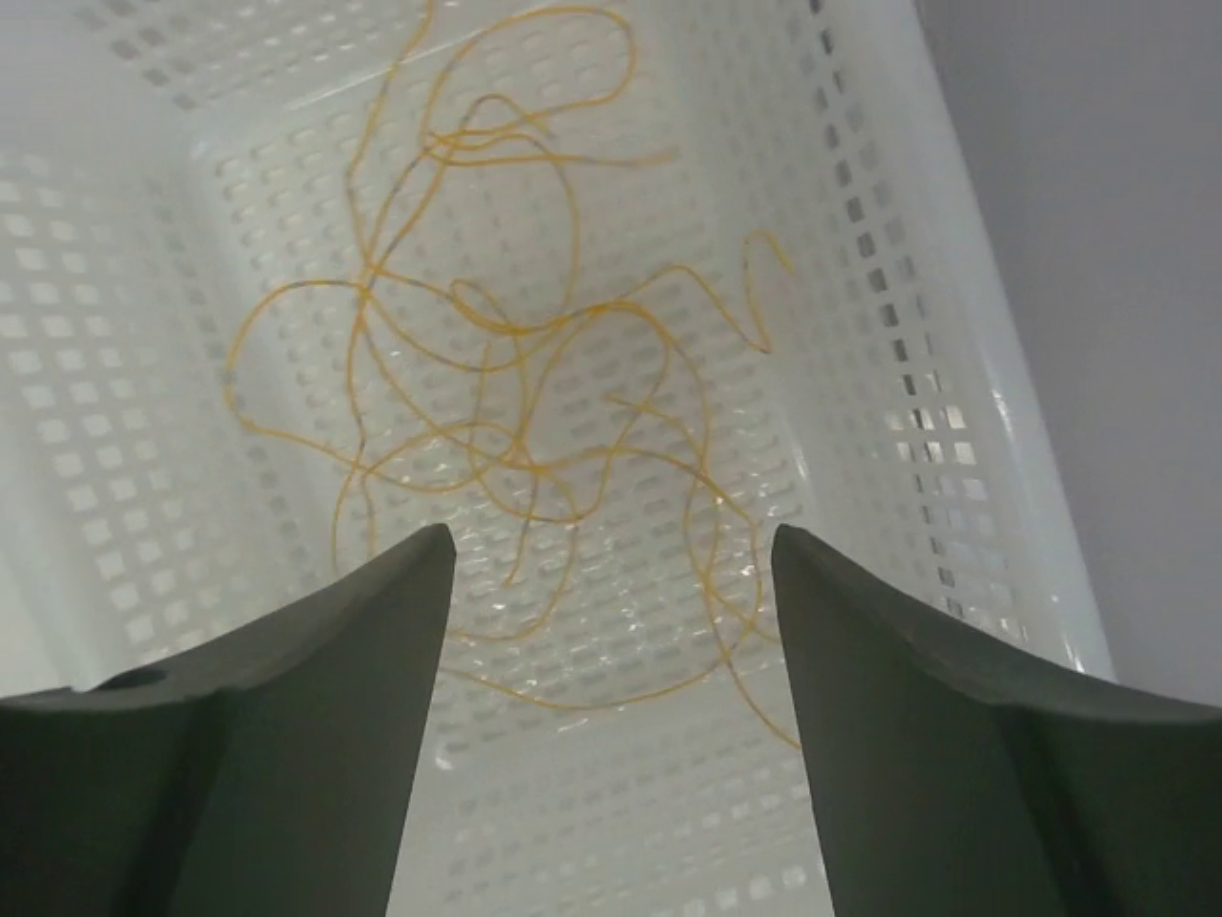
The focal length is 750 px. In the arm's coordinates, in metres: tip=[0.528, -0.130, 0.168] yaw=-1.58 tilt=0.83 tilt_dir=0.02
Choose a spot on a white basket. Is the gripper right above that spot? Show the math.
White basket: pixel (180, 132)
Spot straight below the gripper: (626, 497)
Gap right in the picture ≈ -0.166 m
Gap up in the picture ≈ 0.137 m
Picture right, in the arm's axes = (cos(yaw), sin(yaw)) = (cos(-1.58), sin(-1.58)) = (-0.009, -1.000)
Picture up, in the arm's axes = (-sin(yaw), cos(yaw)) = (1.000, -0.009)
Move = gap right × picture right + gap up × picture up = -0.166 × (-0.009, -1.000) + 0.137 × (1.000, -0.009) = (0.138, 0.165) m
Target = tip + move = (0.528, -0.130) + (0.138, 0.165) = (0.666, 0.035) m
Distance to move = √(0.138² + 0.165²) = 0.215 m
Lined up (within 0.02 m)? 0.215 ≥ 0.02, so no
